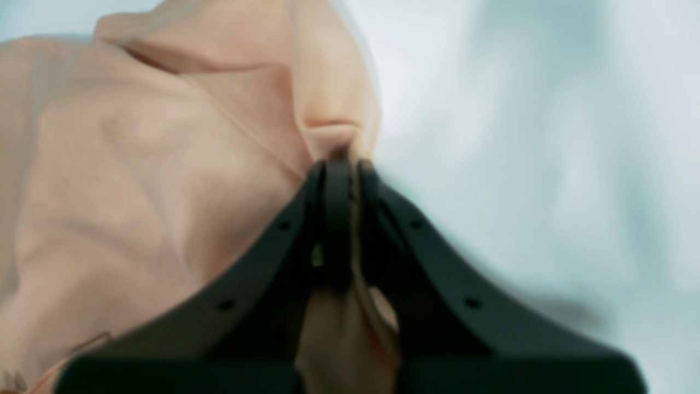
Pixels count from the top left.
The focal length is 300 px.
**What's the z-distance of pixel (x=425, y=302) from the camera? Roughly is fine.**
Around 7cm.

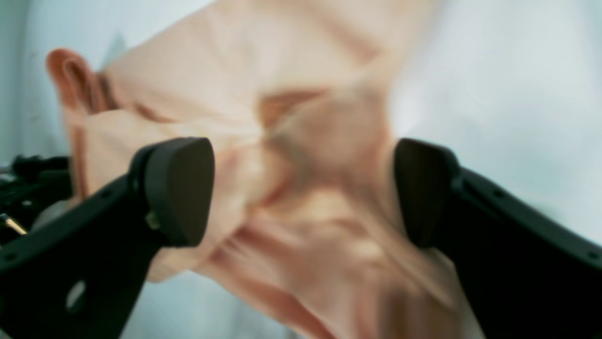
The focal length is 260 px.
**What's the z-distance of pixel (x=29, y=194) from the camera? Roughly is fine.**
Around 29cm.

